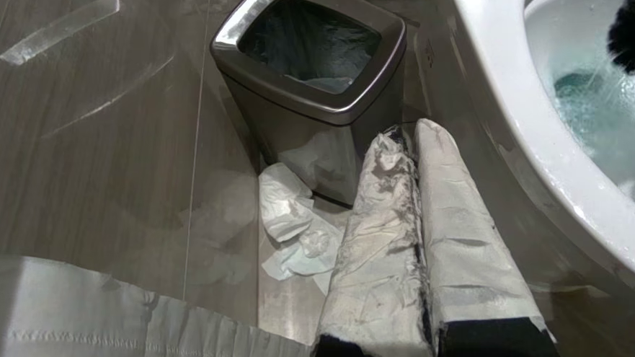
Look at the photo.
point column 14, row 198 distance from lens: 27.3 centimeters
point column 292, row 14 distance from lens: 67.8 centimeters
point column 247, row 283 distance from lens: 69.5 centimeters
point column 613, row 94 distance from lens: 58.2 centimeters
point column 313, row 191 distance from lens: 80.4 centimeters
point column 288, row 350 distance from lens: 45.4 centimeters
